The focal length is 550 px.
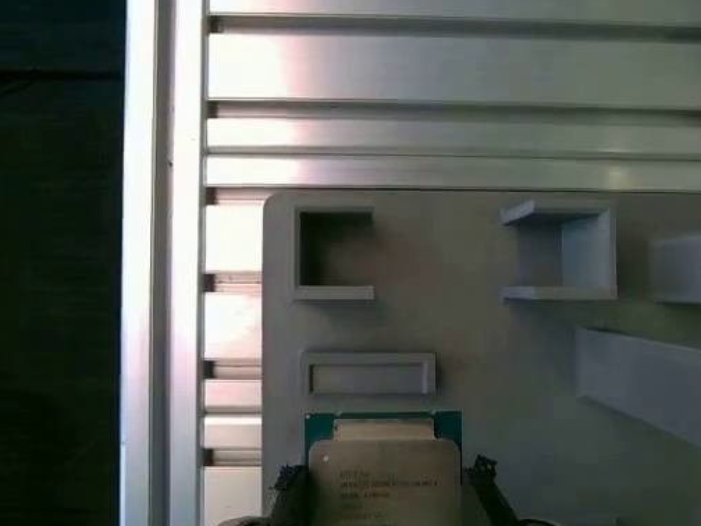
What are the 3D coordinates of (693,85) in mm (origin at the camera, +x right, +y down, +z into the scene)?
(160, -83, 255)

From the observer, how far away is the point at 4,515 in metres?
1.049

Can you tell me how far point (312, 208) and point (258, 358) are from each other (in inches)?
3.13

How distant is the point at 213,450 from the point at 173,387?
1.34 inches

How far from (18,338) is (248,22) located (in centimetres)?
103.2

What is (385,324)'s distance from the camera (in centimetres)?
24.4

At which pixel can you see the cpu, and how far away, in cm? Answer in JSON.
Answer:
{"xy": [383, 511], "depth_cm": 14.9}

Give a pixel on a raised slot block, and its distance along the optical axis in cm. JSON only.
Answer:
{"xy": [370, 375], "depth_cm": 23.2}

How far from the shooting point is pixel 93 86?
1076mm

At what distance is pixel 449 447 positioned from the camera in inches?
6.02

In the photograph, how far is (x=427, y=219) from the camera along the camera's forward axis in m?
0.246

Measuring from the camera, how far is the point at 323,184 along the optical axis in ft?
0.825

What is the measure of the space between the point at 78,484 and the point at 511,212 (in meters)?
1.106

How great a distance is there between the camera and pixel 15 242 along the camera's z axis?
106.5 centimetres

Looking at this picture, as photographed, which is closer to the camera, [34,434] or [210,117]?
[210,117]

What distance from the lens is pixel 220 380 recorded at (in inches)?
9.82

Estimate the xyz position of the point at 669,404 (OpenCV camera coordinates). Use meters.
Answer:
(0.104, 0.046, 0.178)

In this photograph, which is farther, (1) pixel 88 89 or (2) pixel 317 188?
(1) pixel 88 89
